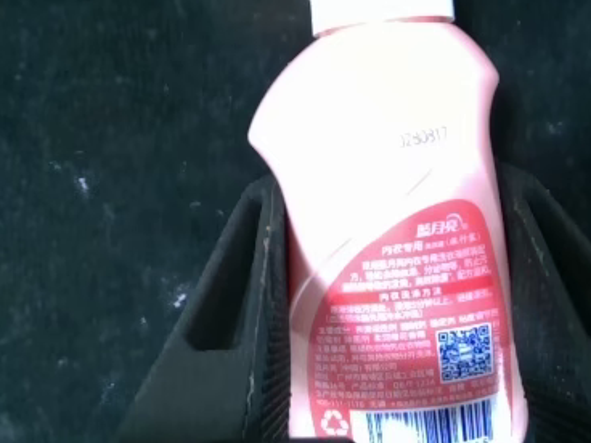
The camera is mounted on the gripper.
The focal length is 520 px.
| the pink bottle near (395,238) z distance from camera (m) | 0.093 |
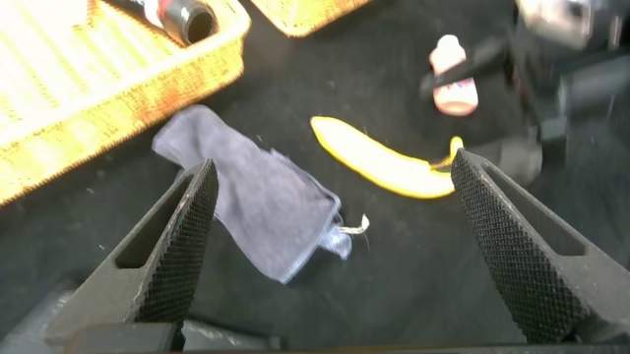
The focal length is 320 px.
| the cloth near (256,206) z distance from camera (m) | 0.260 |
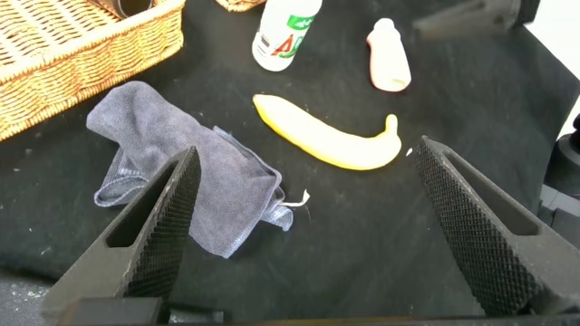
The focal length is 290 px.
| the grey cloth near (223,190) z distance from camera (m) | 0.235 |
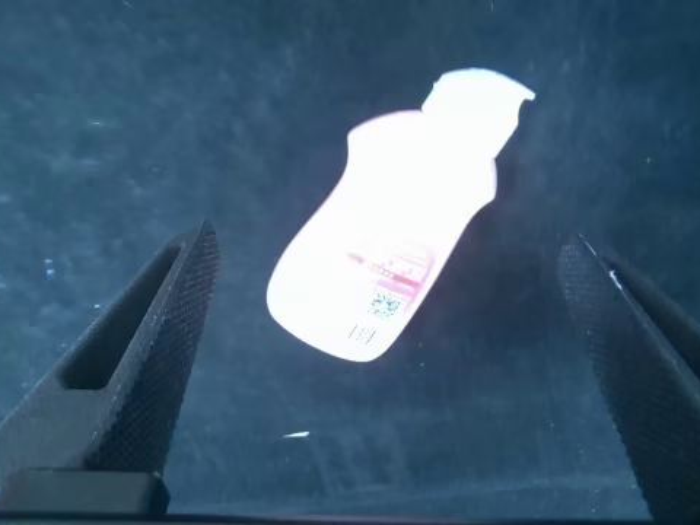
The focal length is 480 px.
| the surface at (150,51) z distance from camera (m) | 0.161 |
